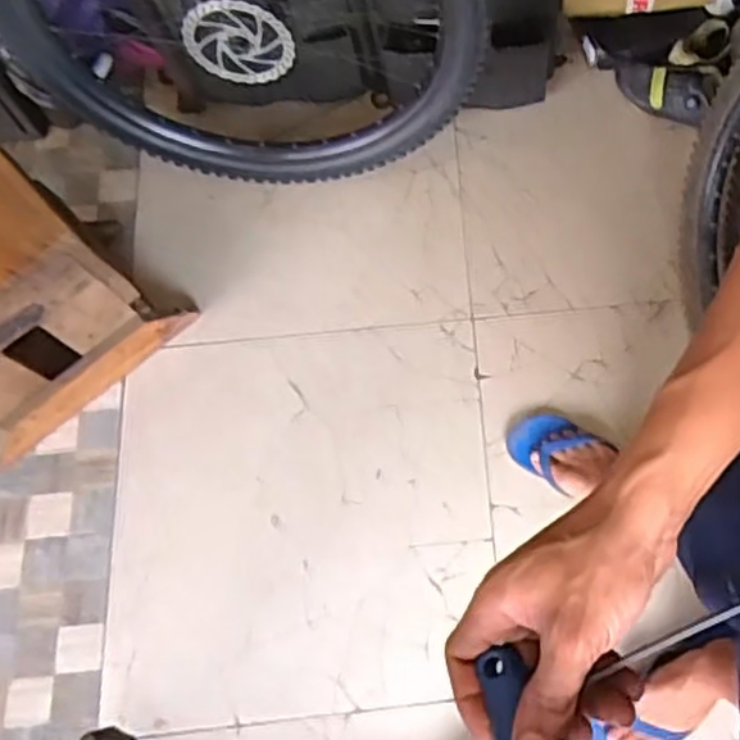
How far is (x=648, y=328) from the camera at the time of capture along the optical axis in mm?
1385

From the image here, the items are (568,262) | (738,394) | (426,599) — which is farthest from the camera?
(568,262)

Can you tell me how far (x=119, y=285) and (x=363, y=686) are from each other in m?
0.697

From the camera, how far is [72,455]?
1.458 meters

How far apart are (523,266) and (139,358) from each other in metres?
0.667

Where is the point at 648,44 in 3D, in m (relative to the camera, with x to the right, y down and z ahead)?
(0.516, -0.606, 1.433)

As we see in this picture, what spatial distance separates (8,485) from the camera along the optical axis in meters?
1.449

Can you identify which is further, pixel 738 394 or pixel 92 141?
pixel 92 141

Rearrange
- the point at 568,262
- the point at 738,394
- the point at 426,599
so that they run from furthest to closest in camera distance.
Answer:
the point at 568,262, the point at 426,599, the point at 738,394

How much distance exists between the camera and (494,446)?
137.1 cm

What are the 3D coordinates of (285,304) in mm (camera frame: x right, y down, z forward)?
(-138, -120, 1491)

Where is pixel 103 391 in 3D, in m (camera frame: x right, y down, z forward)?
(-0.425, 0.027, 1.482)

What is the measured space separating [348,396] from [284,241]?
306 mm

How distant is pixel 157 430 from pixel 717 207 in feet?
3.232

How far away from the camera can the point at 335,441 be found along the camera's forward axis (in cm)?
141.3

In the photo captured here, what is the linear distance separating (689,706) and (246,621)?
65.1cm

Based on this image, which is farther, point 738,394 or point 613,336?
point 613,336

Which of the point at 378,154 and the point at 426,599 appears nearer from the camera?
the point at 426,599

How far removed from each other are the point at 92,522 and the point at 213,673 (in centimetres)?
31.0

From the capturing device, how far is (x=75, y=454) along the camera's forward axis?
57.40 inches

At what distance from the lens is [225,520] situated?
4.505 feet

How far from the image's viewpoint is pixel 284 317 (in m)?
1.483

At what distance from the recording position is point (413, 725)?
4.144 feet
